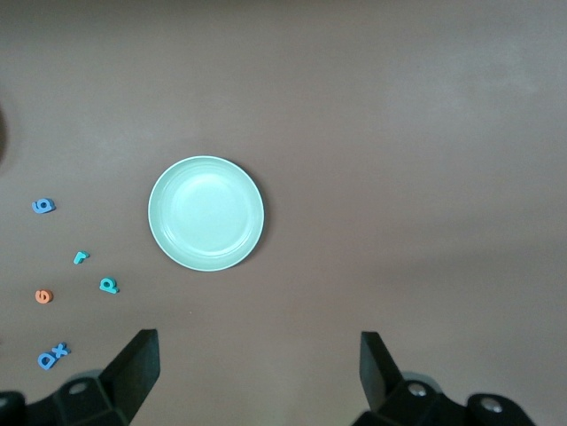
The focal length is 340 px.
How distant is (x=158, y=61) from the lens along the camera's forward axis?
57.4 centimetres

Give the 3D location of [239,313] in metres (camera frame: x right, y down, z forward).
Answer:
(-0.086, 0.184, 0.636)

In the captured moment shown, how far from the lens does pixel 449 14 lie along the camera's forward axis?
0.55 metres

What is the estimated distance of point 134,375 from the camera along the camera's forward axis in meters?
0.12

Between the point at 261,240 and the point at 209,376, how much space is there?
11.35 inches

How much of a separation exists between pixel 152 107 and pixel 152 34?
0.12 meters

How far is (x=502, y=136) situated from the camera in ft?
1.90

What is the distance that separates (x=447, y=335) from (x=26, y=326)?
79.9 centimetres

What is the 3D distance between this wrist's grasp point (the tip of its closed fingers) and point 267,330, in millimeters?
502

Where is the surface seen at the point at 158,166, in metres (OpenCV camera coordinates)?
(-0.224, -0.084, 0.599)

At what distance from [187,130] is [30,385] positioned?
59.0 cm

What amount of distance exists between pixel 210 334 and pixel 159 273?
0.15 meters

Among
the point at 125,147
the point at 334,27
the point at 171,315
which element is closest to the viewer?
the point at 334,27

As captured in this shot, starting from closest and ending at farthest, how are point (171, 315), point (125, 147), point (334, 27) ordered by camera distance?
point (334, 27)
point (125, 147)
point (171, 315)

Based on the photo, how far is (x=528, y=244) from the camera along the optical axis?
0.60 meters

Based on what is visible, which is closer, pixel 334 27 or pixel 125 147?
pixel 334 27

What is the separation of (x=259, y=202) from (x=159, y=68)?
28.2 centimetres

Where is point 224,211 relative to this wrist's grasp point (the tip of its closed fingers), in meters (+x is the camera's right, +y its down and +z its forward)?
(-0.096, -0.065, 0.439)

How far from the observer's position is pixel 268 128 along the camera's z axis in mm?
586

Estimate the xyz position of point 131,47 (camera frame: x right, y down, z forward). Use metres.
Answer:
(-0.259, -0.280, 0.571)

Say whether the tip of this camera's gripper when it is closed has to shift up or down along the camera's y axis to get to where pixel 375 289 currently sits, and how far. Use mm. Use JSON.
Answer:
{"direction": "down", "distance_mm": 77}

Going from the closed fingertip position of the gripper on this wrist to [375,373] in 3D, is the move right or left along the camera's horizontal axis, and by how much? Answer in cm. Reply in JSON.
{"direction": "right", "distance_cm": 4.3}

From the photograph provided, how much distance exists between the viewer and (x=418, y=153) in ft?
1.92

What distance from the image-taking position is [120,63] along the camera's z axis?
1.888ft

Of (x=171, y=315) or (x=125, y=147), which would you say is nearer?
(x=125, y=147)

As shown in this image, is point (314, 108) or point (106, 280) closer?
point (314, 108)

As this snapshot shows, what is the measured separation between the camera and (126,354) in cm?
12.6
